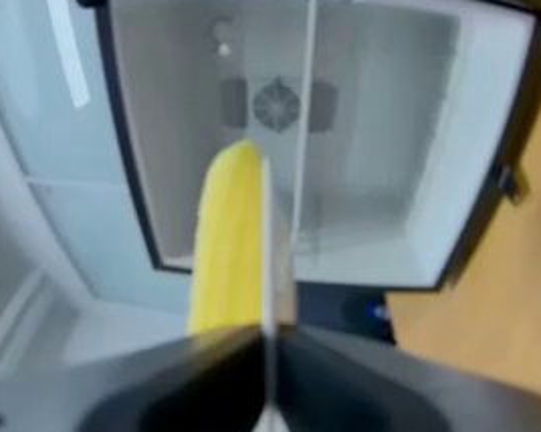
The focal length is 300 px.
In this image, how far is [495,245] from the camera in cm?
33.3

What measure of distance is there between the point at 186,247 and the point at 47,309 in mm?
2281

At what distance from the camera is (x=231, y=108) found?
489 millimetres

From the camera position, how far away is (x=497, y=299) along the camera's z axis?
1.057 feet

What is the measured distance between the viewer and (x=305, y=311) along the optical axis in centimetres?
139.5

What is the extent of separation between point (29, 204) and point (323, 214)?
5.617ft

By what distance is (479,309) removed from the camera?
1.172 feet

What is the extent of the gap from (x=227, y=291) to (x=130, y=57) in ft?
0.875

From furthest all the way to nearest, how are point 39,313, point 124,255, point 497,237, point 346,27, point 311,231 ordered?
1. point 39,313
2. point 124,255
3. point 311,231
4. point 346,27
5. point 497,237

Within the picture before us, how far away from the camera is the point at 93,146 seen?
1126mm

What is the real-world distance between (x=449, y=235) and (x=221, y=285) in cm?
34.5

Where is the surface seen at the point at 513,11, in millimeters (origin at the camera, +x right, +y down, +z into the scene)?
(217, -175, 189)

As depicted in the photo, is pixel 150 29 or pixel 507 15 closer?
pixel 507 15

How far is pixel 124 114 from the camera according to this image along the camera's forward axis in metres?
0.297

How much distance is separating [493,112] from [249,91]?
352mm

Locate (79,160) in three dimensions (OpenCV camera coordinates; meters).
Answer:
(-0.837, -0.229, 1.188)

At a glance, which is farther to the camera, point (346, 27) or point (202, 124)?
point (202, 124)

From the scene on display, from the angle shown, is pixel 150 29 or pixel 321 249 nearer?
pixel 150 29

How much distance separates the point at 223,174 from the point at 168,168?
0.279 meters

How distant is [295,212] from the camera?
43.6cm

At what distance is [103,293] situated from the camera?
1971 mm

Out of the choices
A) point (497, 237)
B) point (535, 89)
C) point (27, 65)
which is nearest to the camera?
point (535, 89)

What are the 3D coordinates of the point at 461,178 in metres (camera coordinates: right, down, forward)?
(0.238, -0.042, 0.341)
